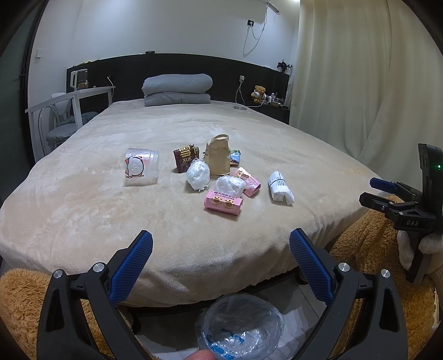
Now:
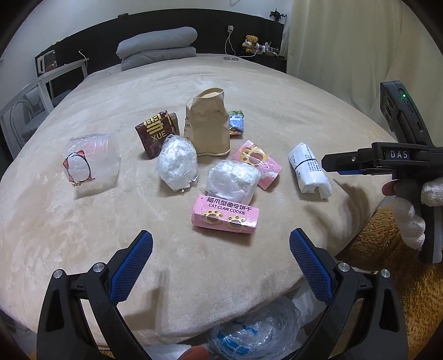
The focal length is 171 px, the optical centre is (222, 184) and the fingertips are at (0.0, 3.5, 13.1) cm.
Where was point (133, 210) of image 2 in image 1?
[167, 197]
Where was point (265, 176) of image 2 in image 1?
[249, 187]
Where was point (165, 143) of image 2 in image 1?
[193, 162]
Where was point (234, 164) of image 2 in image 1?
[231, 176]
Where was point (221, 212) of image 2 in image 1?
[221, 197]
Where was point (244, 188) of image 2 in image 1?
[235, 190]
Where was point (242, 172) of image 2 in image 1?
[234, 180]
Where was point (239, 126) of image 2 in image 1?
[236, 159]
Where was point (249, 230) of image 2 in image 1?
[236, 210]
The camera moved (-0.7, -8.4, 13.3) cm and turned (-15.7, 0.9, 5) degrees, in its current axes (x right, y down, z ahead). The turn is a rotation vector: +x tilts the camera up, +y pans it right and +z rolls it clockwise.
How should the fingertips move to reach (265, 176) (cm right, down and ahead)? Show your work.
Match in image 1: (249, 187)
Lens distortion: small
Corrected for the turn = (249, 187) rotated by (15.7, -0.9, -5) degrees = (245, 137)
Shift in y = 137 - 176 = -39 px
Pixels from centre = 137 - 184 = -47 px
Depth = (focal length × move down - pixels from centre × move ahead) / shift = (171 × (-8.4) - (-47) × 13.3) / (-39) = (-1436.4 - (-625.1)) / (-39) = -811.3 / (-39) = 20.8 cm
Right of the camera ≈ 5.4 cm
Down from the camera ≈ -1.1 cm
Offset = (right, down, depth) - fingertips = (5.4, -1.1, 20.8) - (0.0, 3.5, 13.1) = (5.4, -4.6, 7.7) cm
Between the fingers? no
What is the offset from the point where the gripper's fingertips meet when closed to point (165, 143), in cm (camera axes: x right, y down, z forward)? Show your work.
Match in image 1: (193, 162)
Lens distortion: too large to triangulate
Depth by eye ≈ 19.4 cm
Right of the camera ≈ -6.8 cm
Down from the camera ≈ -5.0 cm
Offset = (right, down, depth) - fingertips = (-6.8, -5.0, 19.4) - (0.0, 3.5, 13.1) = (-6.8, -8.5, 6.3) cm
Between the fingers? no
